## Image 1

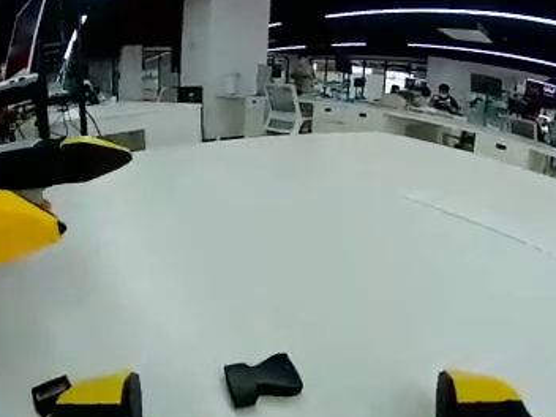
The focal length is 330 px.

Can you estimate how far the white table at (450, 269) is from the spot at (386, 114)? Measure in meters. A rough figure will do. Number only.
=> 2.7
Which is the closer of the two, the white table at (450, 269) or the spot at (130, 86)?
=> white table at (450, 269)
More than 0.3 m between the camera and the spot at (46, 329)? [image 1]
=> Nope
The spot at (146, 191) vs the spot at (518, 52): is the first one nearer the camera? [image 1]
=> Yep
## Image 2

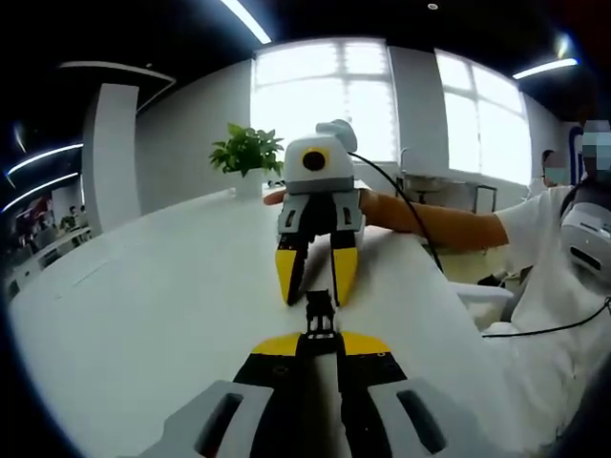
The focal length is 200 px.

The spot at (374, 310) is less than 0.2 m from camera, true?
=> Yep
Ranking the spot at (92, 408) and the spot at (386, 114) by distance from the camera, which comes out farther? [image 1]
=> spot at (386, 114)
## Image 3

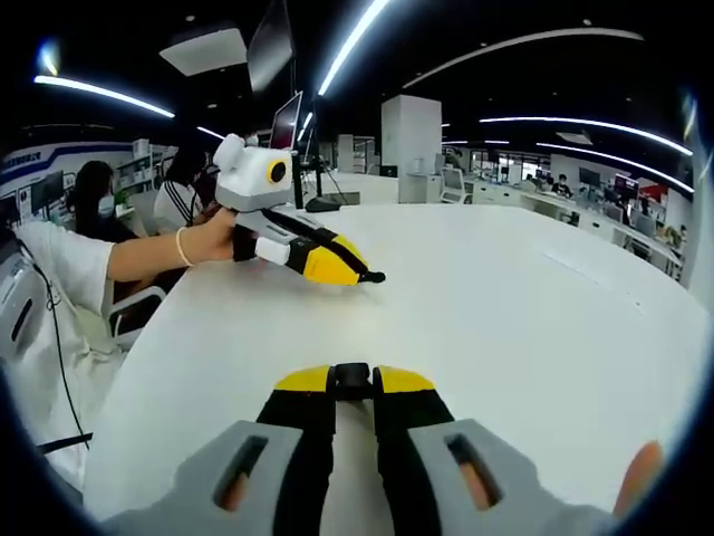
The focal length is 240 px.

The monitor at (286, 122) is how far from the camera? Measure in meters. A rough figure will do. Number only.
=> 0.8
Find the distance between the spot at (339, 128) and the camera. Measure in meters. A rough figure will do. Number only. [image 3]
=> 5.2
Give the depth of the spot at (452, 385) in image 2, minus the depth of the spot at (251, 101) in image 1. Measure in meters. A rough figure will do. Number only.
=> -3.7
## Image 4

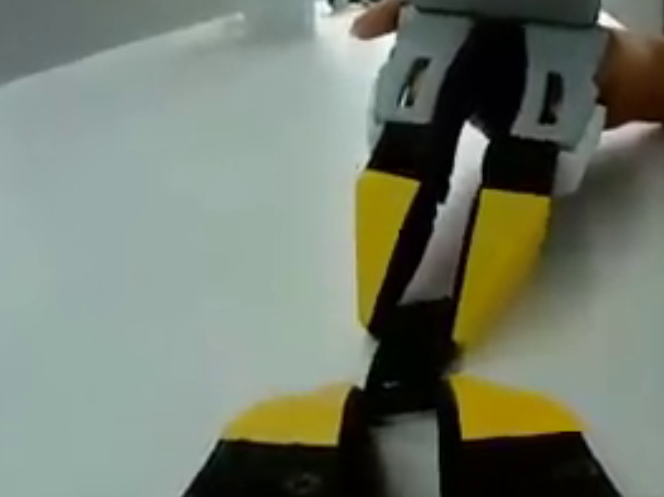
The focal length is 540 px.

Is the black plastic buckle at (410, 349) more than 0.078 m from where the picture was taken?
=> Yep
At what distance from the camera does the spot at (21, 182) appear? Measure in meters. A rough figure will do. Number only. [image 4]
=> 0.3
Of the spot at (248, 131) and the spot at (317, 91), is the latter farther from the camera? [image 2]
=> Yep
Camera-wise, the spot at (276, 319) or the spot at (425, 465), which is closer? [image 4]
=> spot at (425, 465)
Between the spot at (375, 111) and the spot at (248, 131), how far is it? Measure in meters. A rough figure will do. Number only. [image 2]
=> 1.7
